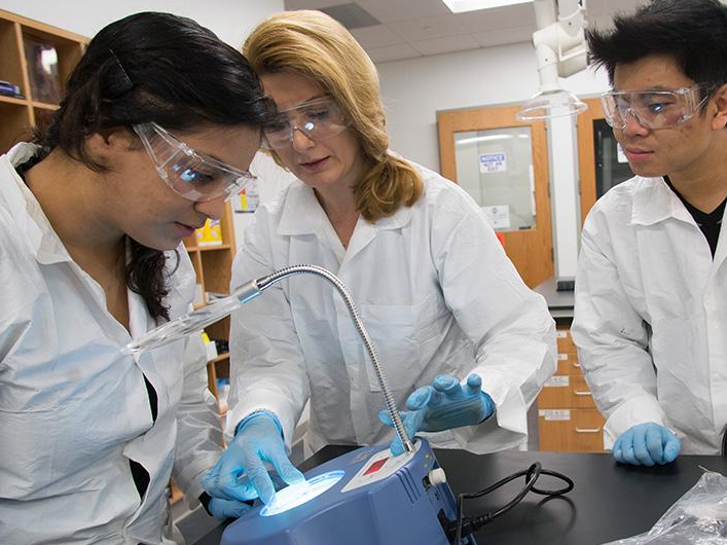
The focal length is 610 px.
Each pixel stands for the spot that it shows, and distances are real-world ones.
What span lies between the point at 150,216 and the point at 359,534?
1.85 feet

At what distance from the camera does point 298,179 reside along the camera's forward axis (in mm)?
1456

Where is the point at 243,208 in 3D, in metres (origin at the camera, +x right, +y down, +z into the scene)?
(-0.75, -0.40, 3.86)

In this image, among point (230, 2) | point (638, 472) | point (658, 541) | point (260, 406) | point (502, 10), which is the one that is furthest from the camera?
point (502, 10)

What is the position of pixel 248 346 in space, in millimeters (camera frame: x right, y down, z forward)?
(-273, 176, 1472)

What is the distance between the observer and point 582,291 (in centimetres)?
151

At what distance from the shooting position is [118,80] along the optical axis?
2.89ft

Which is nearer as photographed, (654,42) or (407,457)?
(407,457)

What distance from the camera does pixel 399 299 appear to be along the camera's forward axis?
1.40 meters

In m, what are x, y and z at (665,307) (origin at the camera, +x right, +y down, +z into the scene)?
(0.70, 0.08, 1.36)

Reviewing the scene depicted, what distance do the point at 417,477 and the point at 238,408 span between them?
58 centimetres

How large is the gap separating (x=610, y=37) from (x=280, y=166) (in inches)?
31.9

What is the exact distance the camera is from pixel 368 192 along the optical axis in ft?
4.55

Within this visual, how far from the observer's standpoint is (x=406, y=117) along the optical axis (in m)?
6.02

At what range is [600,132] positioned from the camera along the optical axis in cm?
531

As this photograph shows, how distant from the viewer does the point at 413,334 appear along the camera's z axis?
1370 millimetres

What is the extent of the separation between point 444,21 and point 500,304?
161 inches

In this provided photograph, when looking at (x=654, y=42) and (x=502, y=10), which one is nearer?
(x=654, y=42)

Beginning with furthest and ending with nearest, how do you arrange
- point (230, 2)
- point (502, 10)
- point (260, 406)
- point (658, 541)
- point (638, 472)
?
point (502, 10), point (230, 2), point (260, 406), point (638, 472), point (658, 541)

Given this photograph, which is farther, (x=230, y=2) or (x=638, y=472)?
(x=230, y=2)

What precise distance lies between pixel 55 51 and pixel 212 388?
1.88 m

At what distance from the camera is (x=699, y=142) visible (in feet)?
4.22

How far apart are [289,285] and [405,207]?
33cm
